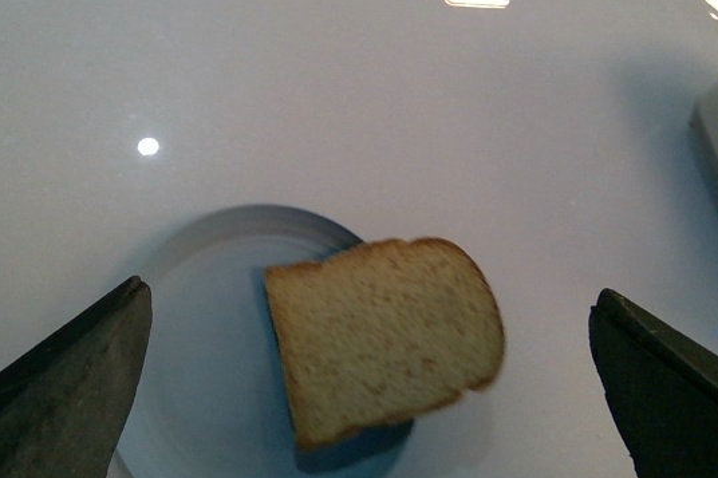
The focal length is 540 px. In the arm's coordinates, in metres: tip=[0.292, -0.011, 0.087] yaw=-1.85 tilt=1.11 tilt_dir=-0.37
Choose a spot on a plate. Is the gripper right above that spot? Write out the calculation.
Plate: pixel (193, 395)
Going straight down, the gripper lands at: (241, 458)
Gap right in the image ≈ -0.032 m
Gap up in the image ≈ 0.032 m
Image right, in the arm's axes = (cos(yaw), sin(yaw)) = (cos(-1.85), sin(-1.85)) = (-0.276, -0.961)
Image up, in the arm's axes = (-sin(yaw), cos(yaw)) = (0.961, -0.276)
Move = gap right · image right + gap up · image up = -0.032 · (-0.276, -0.961) + 0.032 · (0.961, -0.276) = (0.040, 0.022) m
Goal = tip + move = (0.292, -0.011) + (0.040, 0.022) = (0.332, 0.011) m
Length of the move = √(0.040² + 0.022²) = 0.046 m
Lined up (within 0.02 m)? 0.046 ≥ 0.02, so no
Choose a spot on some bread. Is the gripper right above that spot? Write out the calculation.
Bread: pixel (381, 335)
Going straight down, the gripper lands at: (241, 458)
Gap right in the image ≈ 0.075 m
Gap up in the image ≈ 0.065 m
Image right, in the arm's axes = (cos(yaw), sin(yaw)) = (cos(-1.85), sin(-1.85)) = (-0.276, -0.961)
Image up, in the arm's axes = (-sin(yaw), cos(yaw)) = (0.961, -0.276)
Move = gap right · image right + gap up · image up = 0.075 · (-0.276, -0.961) + 0.065 · (0.961, -0.276) = (0.042, -0.090) m
Goal = tip + move = (0.292, -0.011) + (0.042, -0.090) = (0.334, -0.101) m
Length of the move = √(0.042² + (-0.090)²) = 0.099 m
Lined up (within 0.02 m)? 0.099 ≥ 0.02, so no
